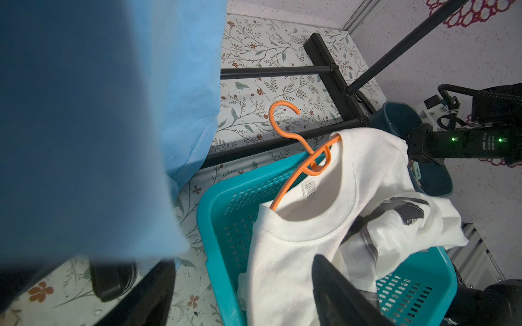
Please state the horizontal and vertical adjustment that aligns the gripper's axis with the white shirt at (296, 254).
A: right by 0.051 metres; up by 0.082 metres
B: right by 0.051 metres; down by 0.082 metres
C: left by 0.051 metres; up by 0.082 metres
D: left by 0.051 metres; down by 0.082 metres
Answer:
B
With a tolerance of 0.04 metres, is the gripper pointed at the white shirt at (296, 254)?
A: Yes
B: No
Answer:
B
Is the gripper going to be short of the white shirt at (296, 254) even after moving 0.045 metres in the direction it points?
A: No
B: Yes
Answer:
B
